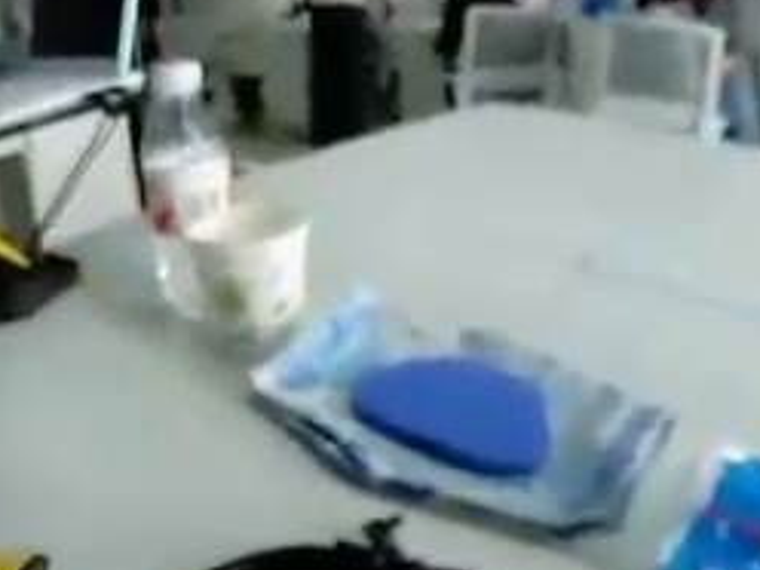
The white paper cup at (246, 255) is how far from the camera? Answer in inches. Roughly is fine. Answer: I'd say 14 in.
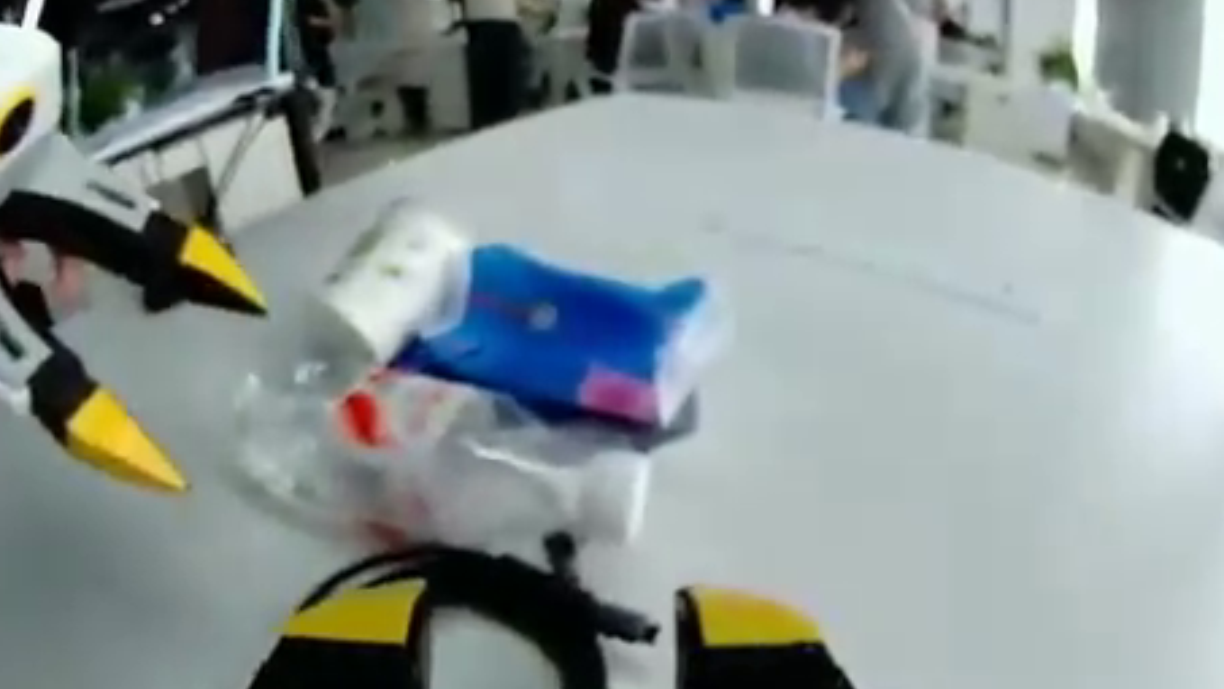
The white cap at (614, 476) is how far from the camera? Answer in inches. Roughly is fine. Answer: I'd say 7 in.
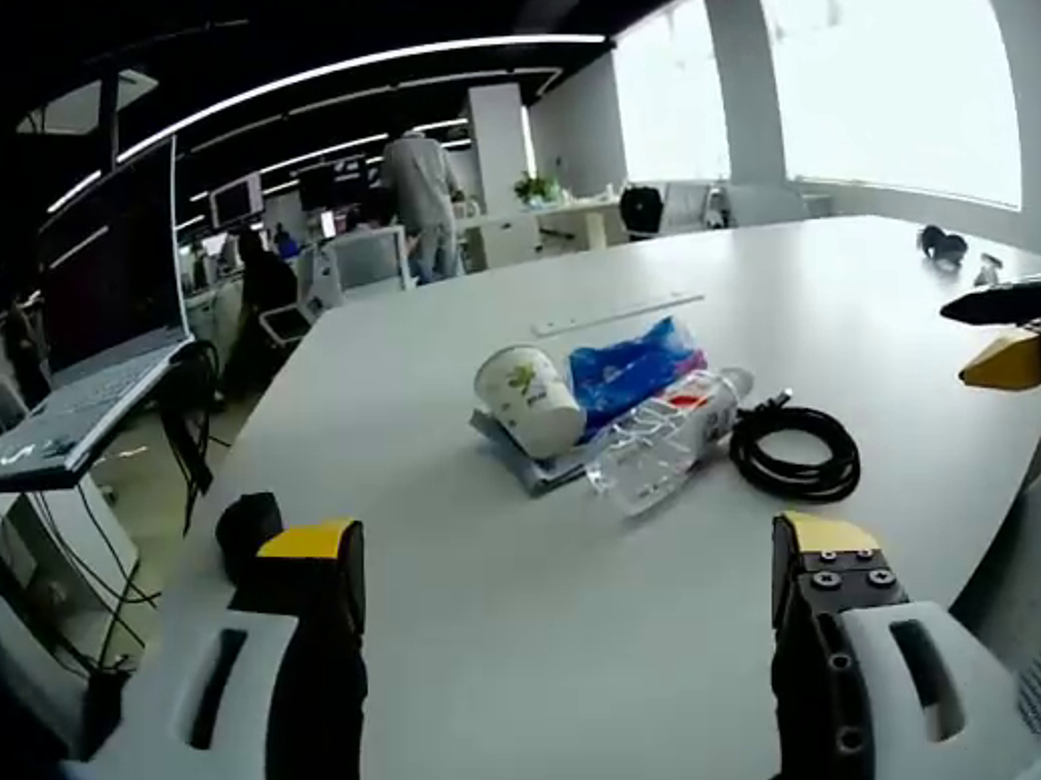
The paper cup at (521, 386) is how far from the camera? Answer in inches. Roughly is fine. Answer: I'd say 13 in.
